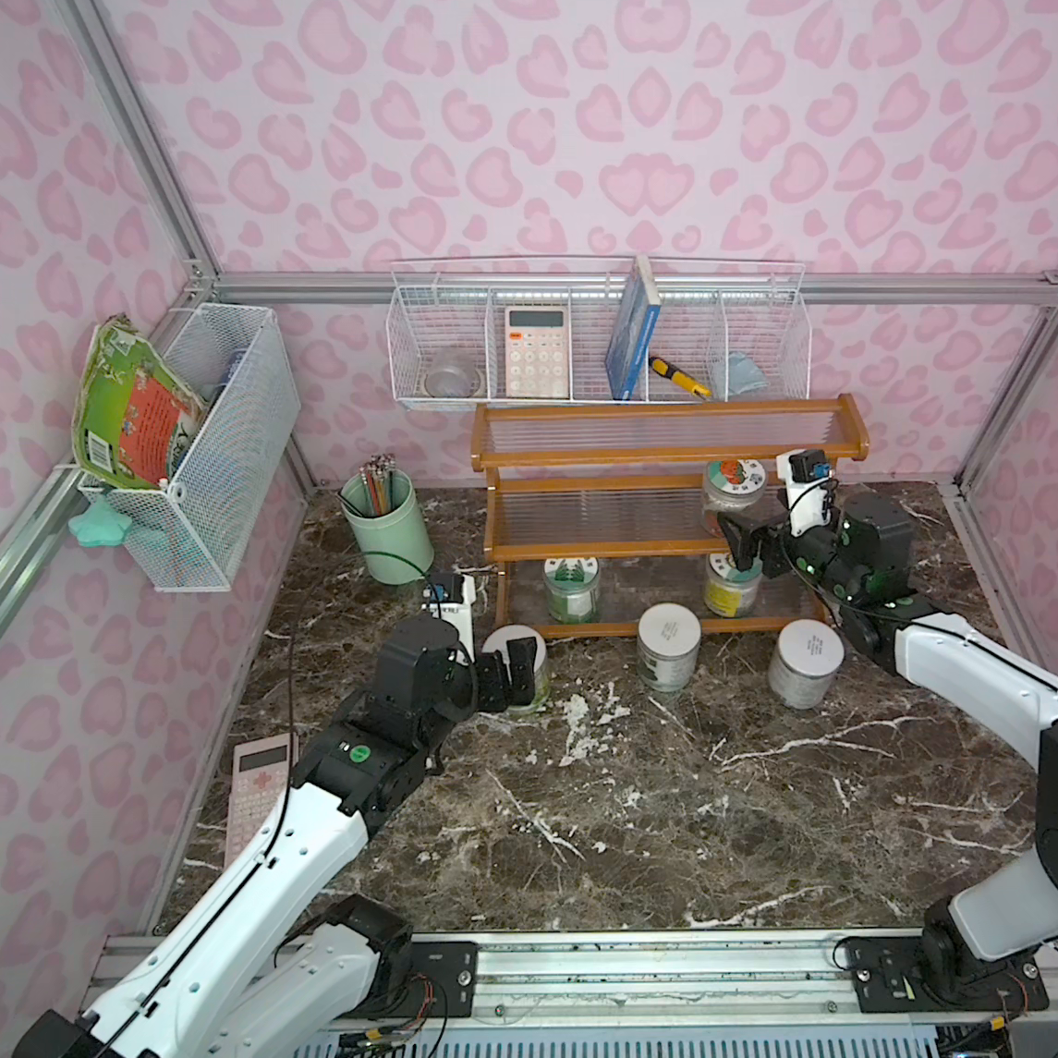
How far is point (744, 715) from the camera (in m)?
0.95
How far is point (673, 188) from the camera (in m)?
0.89
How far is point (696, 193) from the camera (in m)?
0.90
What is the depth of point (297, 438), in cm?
119.6
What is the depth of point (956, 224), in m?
0.93
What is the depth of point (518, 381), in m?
0.97
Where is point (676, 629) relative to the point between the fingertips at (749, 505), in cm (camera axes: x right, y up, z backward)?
-8.7, -16.3, -5.0
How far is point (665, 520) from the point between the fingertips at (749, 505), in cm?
26.9
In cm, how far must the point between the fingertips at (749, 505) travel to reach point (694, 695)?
28.5
